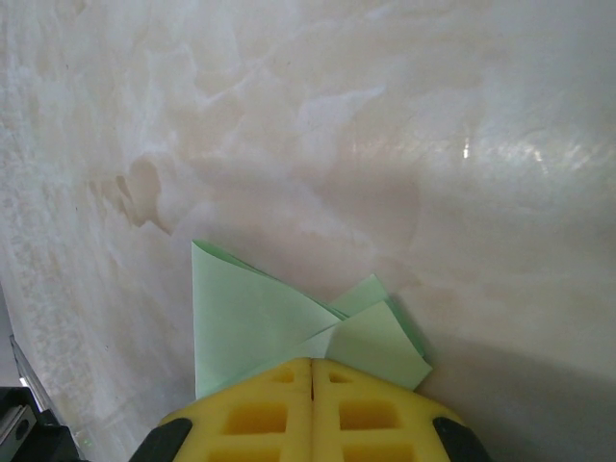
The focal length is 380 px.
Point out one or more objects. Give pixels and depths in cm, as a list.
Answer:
- paper [261, 322]: 10.6 cm

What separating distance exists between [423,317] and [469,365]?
1.1 centimetres

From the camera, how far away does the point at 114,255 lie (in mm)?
180

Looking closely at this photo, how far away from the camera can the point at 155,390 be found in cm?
18.2

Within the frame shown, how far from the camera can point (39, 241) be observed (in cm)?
29.4

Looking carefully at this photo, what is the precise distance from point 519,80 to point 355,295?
0.159ft

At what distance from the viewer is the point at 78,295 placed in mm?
246

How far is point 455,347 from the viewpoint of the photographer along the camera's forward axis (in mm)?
67

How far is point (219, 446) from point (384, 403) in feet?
0.099

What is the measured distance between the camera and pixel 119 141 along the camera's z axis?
0.148m

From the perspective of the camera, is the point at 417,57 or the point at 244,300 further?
the point at 244,300

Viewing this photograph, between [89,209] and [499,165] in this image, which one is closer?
[499,165]

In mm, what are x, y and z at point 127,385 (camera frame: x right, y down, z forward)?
(-102, 85, 212)

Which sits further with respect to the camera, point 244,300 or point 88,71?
point 88,71

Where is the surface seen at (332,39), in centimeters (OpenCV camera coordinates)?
(0.5, -3.7, 7.1)

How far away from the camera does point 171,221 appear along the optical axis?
13.1 cm

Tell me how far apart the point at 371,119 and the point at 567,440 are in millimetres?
61

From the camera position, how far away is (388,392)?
0.238 ft
